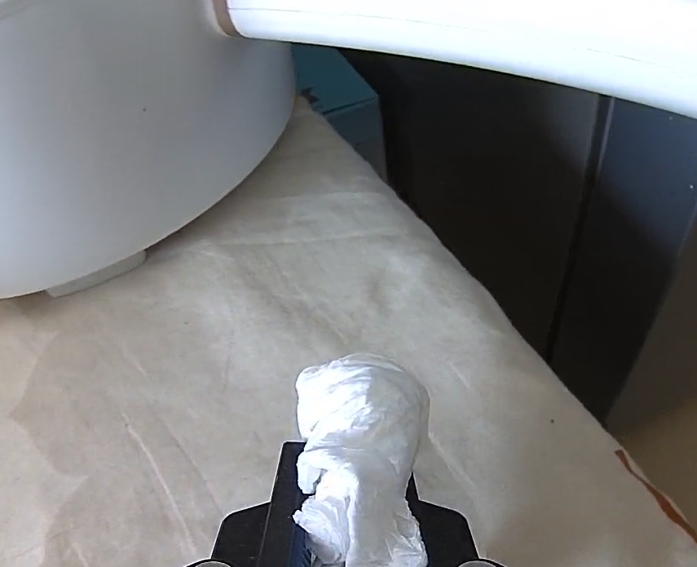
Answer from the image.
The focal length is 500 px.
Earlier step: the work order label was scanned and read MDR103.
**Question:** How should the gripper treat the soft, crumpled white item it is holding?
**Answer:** Hold it with a light but steady grip so it neither tears nor slips out.

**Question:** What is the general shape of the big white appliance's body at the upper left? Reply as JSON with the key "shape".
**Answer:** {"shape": "rounded"}

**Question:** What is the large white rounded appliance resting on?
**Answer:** It is resting on a surface covered with a beige cloth.

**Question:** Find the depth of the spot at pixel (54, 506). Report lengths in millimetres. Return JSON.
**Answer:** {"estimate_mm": 153}

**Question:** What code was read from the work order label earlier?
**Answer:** MDR103

